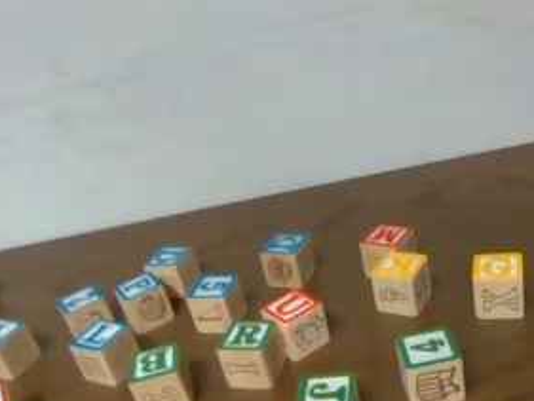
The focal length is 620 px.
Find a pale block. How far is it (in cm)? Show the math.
Location: (249, 354)
Edge pixels: (217, 355), (284, 355)
Size in pixels = 284 - 217 = 67 px
Real size: about 4.1 cm
Depth = focal length * real size / size in pixels = 620 * 4.1 / 67 = 37.9 cm
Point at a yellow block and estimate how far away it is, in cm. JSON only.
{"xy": [495, 267], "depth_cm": 38.5}
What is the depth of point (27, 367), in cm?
44.2
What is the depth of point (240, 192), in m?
0.630
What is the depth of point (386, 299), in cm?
41.0
